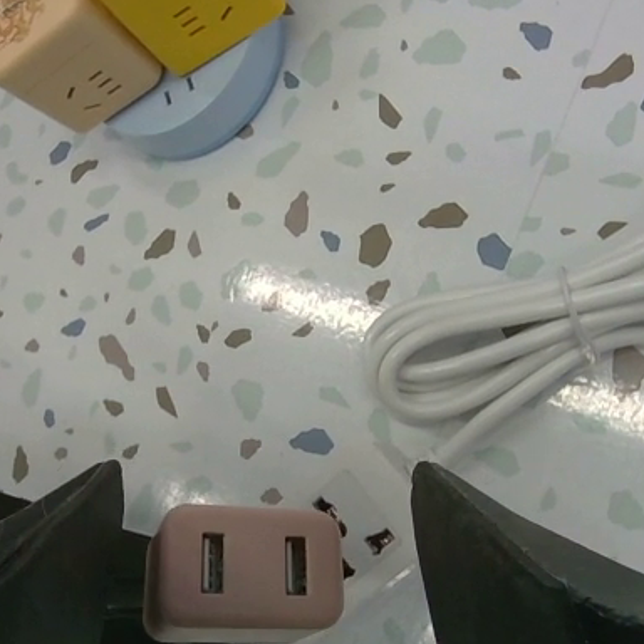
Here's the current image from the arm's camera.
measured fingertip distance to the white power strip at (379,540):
103 millimeters.
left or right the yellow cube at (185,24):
Left.
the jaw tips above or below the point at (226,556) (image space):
Above.
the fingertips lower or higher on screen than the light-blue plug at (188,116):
Lower.
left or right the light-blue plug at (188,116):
Left.
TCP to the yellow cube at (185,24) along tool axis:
210 millimeters.
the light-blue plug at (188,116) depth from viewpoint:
299 millimeters.
